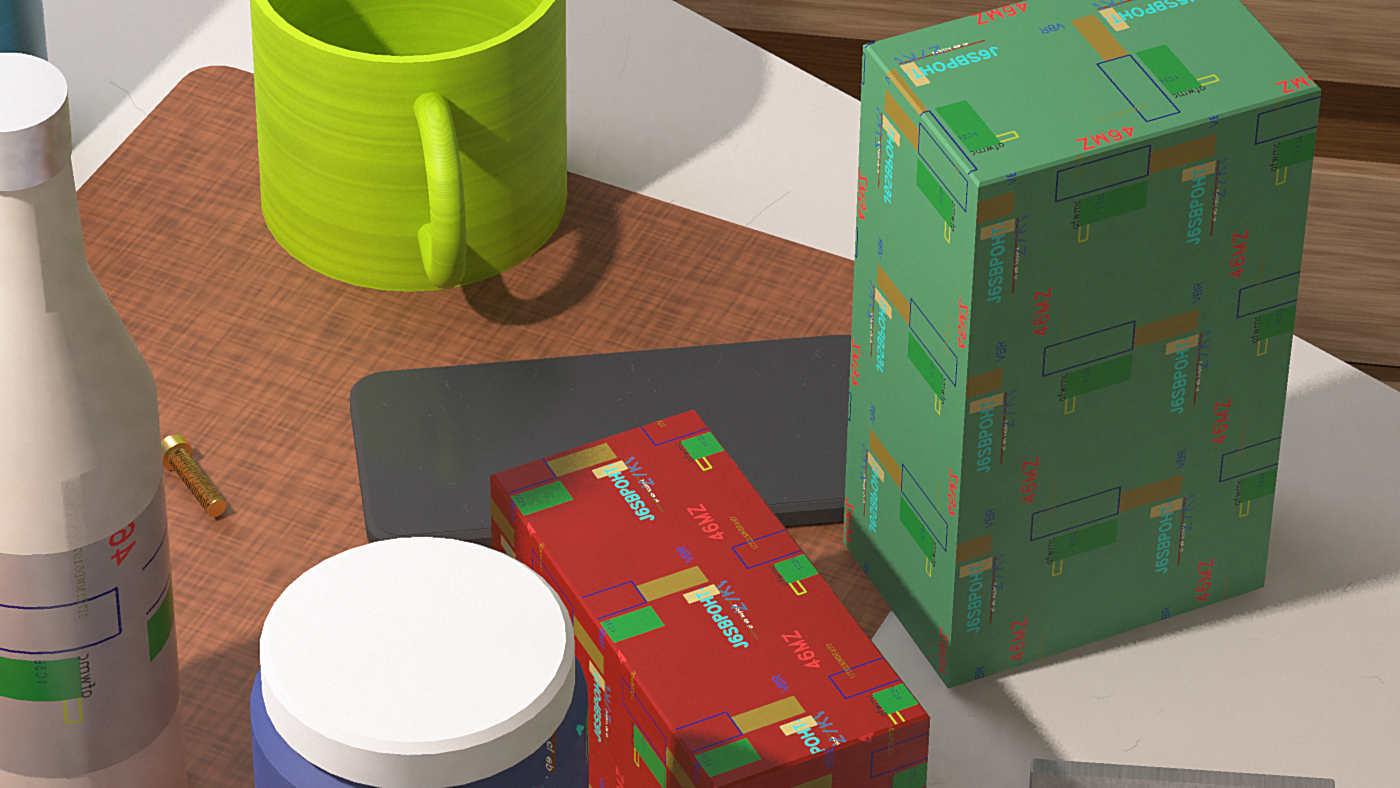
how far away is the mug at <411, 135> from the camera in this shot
Around 1.42 metres
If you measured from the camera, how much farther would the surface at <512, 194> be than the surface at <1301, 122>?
Around 0.19 metres
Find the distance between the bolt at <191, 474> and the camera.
Around 1.39 metres
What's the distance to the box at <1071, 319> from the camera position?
Around 1.27 metres
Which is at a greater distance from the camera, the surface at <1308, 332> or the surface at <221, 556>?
The surface at <1308, 332>
